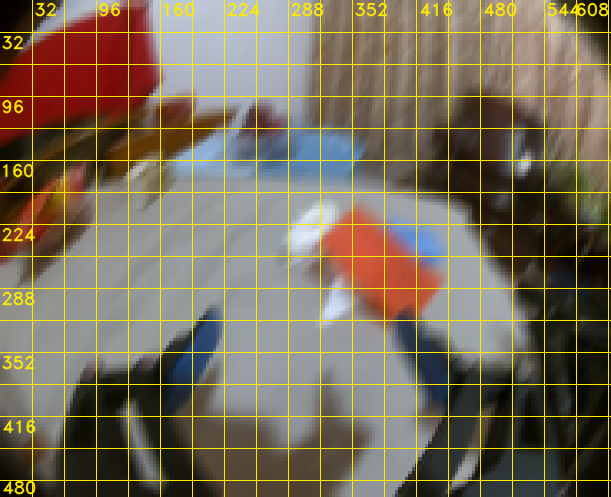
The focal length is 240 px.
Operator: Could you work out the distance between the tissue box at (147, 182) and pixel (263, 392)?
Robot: 44.2 cm
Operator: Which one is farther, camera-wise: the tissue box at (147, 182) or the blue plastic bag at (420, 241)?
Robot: The tissue box
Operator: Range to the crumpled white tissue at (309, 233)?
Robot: 28.9 cm
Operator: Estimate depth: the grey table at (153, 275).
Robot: 25.5 cm
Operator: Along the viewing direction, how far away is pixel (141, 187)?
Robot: 37.0 cm
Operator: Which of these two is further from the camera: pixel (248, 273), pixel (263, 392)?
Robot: Pixel (248, 273)
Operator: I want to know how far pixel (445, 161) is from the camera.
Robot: 106.5 cm
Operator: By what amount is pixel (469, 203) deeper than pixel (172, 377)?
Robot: 94.5 cm
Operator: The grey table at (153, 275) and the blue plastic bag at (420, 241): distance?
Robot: 33.0 cm
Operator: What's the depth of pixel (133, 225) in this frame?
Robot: 34.1 cm
